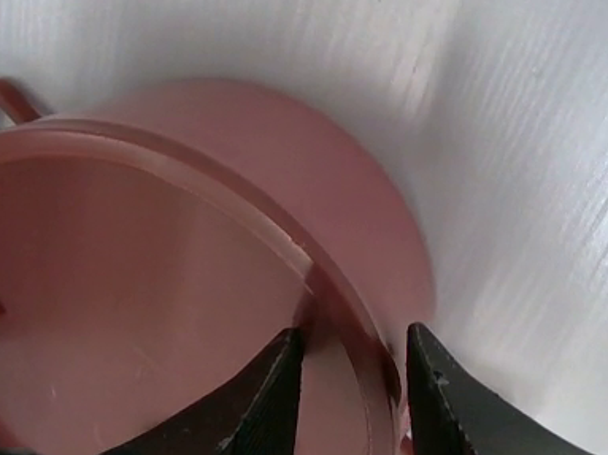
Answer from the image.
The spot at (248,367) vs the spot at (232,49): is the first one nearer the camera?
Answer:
yes
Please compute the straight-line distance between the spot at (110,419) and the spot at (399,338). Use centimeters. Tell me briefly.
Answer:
Roughly 8.7 cm in a straight line.
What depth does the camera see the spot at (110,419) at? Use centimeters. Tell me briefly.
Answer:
Looks like 18.0 cm.
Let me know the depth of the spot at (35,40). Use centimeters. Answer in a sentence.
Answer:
It's about 21.5 cm away.
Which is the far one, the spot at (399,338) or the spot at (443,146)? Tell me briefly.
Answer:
Looks like the spot at (443,146).
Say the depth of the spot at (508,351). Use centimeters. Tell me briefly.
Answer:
Roughly 19.9 cm.
